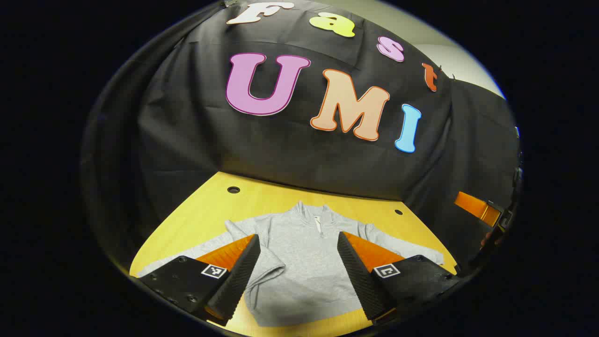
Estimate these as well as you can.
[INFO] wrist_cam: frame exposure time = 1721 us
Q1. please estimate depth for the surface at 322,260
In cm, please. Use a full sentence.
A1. The estimated depth of the surface at 322,260 from the camera is 32.9 cm.

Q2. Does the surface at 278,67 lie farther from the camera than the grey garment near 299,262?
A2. yes

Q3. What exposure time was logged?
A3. 1721 us

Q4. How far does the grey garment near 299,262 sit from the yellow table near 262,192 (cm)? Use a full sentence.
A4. Going straight from the yellow table near 262,192 to the grey garment near 299,262 covers 38.5 cm.

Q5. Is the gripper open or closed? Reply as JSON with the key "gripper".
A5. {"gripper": "open"}

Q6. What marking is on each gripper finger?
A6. Each finger has a small black-and-white square marker on it.

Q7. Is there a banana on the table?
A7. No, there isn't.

